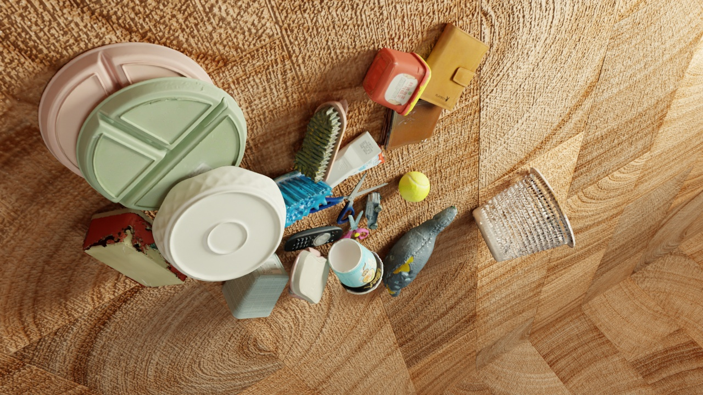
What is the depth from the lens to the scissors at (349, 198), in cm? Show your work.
Edges: (310, 212), (387, 184)
Real size across the view: about 16.5 cm
Size in the image = sqrt((387 - 310)^2 + (212 - 184)^2) = 82 px
Focal length: about 500 px
Distance = focal length * real size / size in the image = 500 * 16.5 / 82 = 100.6 cm
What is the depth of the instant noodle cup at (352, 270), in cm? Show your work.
Edges: (355, 240), (355, 294)
Real size across the view: about 12.0 cm
Size in the image = 294 - 240 = 54 px
Distance = focal length * real size / size in the image = 500 * 12.0 / 54 = 111.1 cm
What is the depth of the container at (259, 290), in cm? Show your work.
Edges: (229, 308), (288, 274)
Real size across the view: about 13.8 cm
Size in the image = sqrt((288 - 229)^2 + (308 - 274)^2) = 68 px
Distance = focal length * real size / size in the image = 500 * 13.8 / 68 = 101.5 cm
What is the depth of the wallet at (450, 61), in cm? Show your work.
Edges: (469, 34), (429, 102)
Real size across the view: about 13.7 cm
Size in the image = sqrt((469 - 429)^2 + (102 - 34)^2) = 79 px
Distance = focal length * real size / size in the image = 500 * 13.7 / 79 = 86.7 cm
